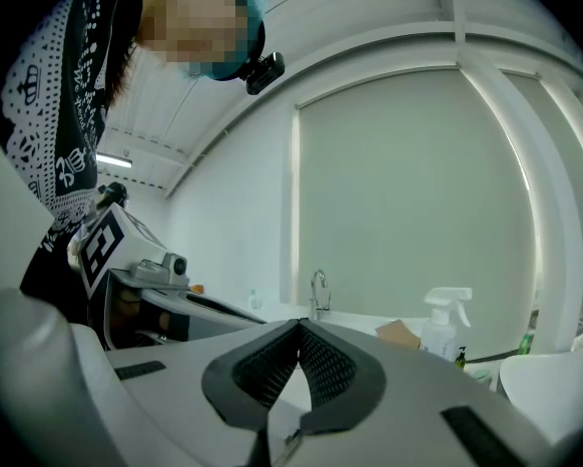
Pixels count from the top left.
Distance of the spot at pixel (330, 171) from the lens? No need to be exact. About 97 centimetres from the camera.
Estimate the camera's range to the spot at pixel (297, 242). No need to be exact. That's 102 centimetres.
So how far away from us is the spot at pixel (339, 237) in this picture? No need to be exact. I'd say 87 centimetres.
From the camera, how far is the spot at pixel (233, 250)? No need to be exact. Close to 120 centimetres.
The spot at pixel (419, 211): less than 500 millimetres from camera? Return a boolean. False
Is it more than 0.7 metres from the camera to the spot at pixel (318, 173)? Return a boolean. True
